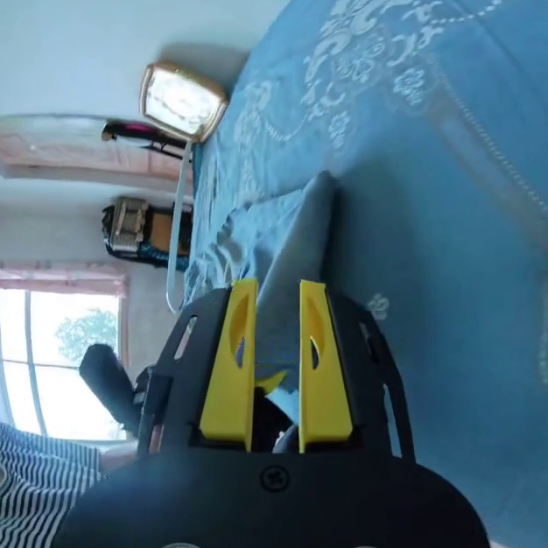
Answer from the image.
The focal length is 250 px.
<question>Between the spot at (375, 173) and the spot at (408, 359), which is at greater depth?</question>
<answer>The spot at (375, 173)</answer>
<question>Can you tell how far the spot at (198, 104) is from the camera (cm)?</question>
<answer>84.8 cm</answer>
<question>I'd like to know the distance between the spot at (397, 236) and the spot at (458, 129). I need it in cm.</question>
<answer>10.8 cm</answer>
<question>Okay, the spot at (221, 80) versus the spot at (458, 129): which one's closer to the camera?</question>
<answer>The spot at (458, 129)</answer>
<question>Is the spot at (305, 163) or the spot at (397, 236) the nearer one?</question>
<answer>The spot at (397, 236)</answer>
